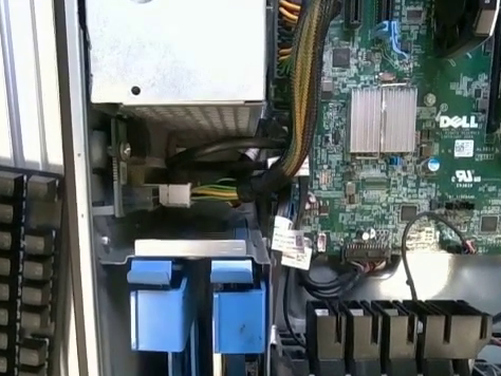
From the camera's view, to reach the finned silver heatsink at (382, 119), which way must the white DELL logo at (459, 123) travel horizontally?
Left.
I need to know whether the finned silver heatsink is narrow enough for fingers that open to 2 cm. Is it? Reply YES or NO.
NO.
